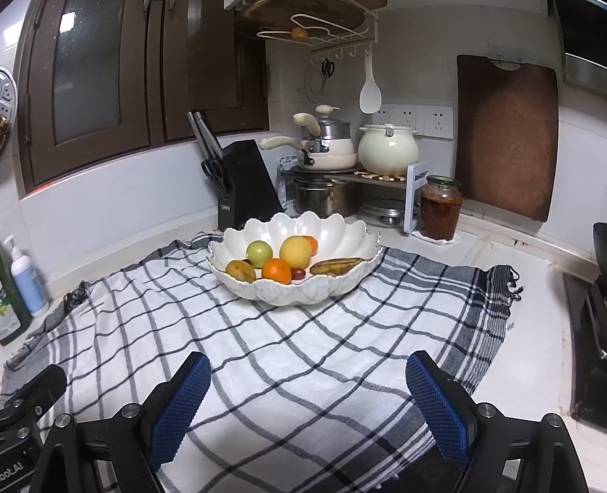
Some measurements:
Is the gap between the camera and the surface at (378, 308) smaller than 700 mm? yes
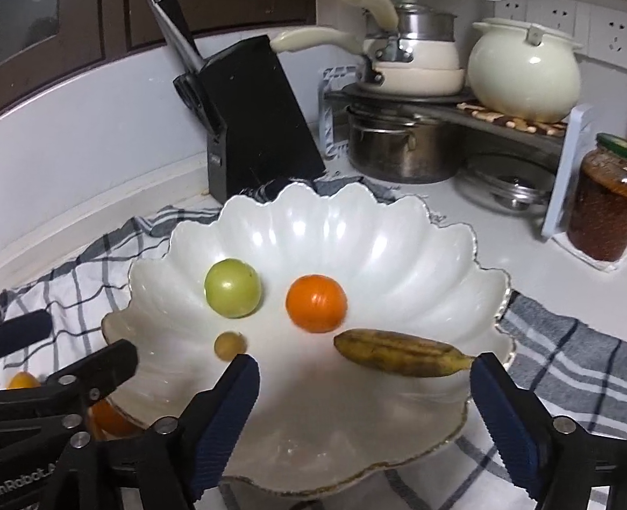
Is the gap between the camera and the surface at (525, 311) smaller than 500 mm? yes
